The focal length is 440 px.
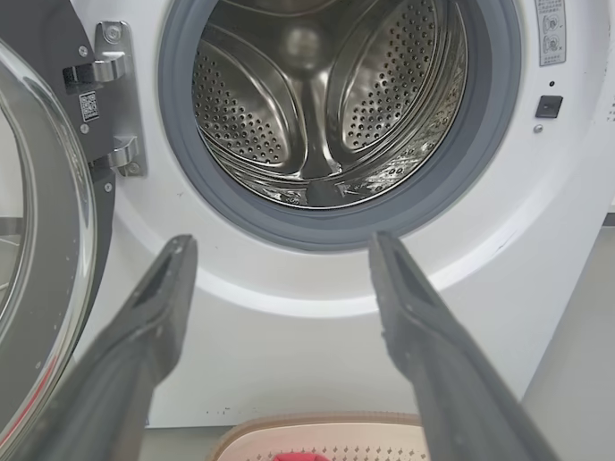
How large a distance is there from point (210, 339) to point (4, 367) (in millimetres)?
258

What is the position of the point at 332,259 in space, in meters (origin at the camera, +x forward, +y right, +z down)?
(0.511, 0.029, 0.034)

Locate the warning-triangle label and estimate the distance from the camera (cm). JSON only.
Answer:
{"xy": [550, 19], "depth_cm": 39.5}

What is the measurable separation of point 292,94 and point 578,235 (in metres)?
0.503

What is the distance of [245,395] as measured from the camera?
591mm

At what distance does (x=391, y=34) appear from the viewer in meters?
0.736

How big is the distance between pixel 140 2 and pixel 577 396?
857 mm

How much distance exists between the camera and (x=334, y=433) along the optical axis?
0.518 metres

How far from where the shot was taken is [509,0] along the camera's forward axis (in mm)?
382

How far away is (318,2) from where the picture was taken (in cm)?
70.4

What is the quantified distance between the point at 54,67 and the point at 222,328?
1.089 ft

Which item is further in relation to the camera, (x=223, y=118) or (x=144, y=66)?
(x=223, y=118)

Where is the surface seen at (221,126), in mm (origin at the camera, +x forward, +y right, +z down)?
(790, -158, -190)

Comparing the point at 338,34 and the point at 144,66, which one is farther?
the point at 338,34

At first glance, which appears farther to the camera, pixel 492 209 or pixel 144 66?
pixel 492 209

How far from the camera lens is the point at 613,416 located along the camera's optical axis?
2.350ft

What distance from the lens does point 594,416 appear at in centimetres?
71.4

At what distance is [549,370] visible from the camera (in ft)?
2.593
